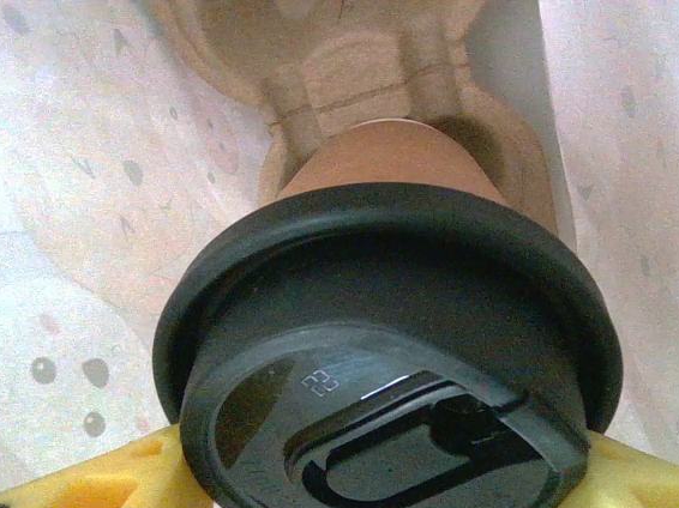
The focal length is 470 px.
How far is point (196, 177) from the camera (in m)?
0.223
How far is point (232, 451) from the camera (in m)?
0.083
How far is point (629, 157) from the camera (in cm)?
18.8
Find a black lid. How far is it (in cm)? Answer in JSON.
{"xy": [388, 358], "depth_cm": 7.0}
